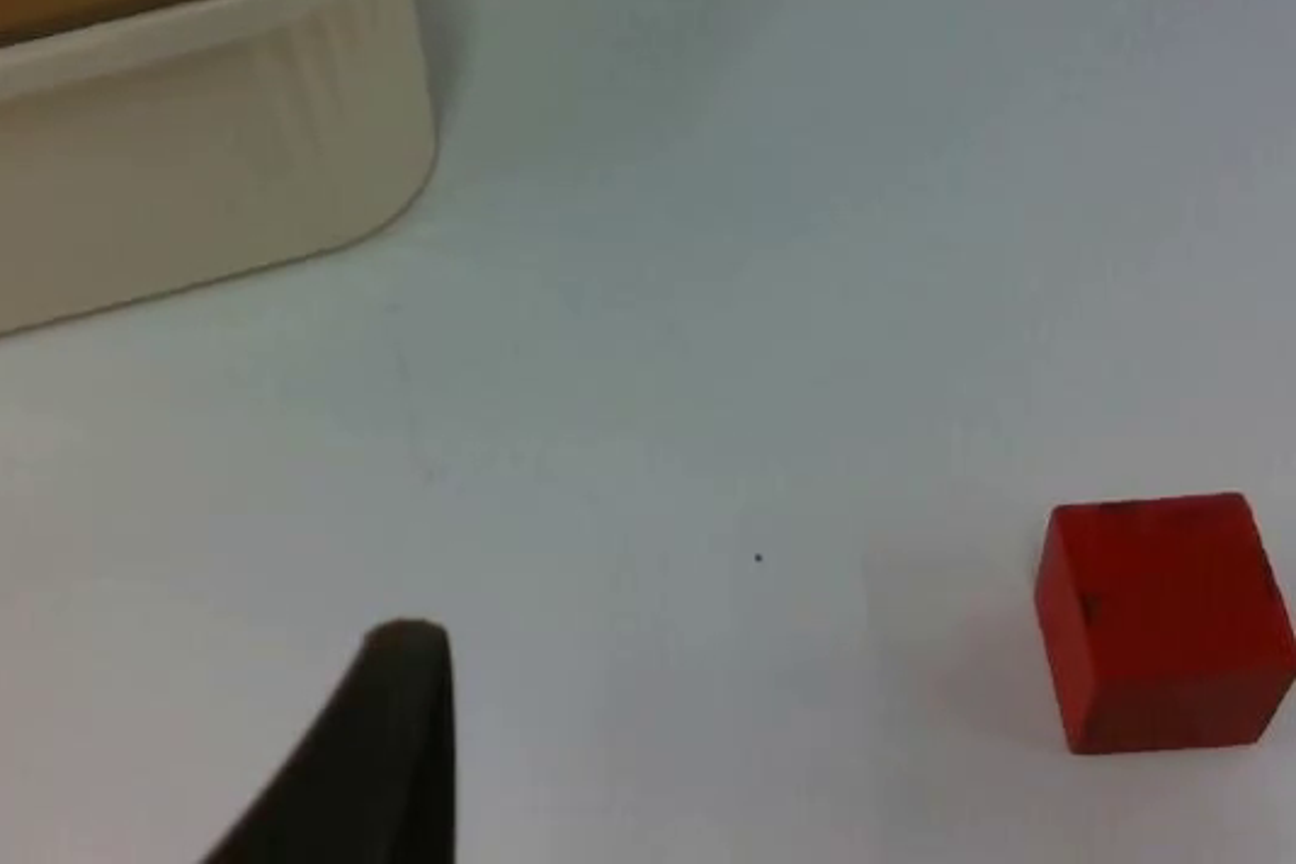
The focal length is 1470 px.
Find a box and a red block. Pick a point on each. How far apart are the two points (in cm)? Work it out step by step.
Box: pixel (86, 219), depth ~ 51.4 cm
Red block: pixel (1163, 622), depth ~ 37.1 cm
Gap in the image plane ~ 32.9 cm
Depth gap = 51.4 - 37.1 = 14.3 cm
Straight-line distance = sqrt(gap in the image plane**2 + depth gap**2) = sqrt(32.9**2 + 14.3**2) = 35.9 cm
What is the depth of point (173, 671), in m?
0.459
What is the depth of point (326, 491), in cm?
49.2
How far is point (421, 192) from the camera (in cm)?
57.5
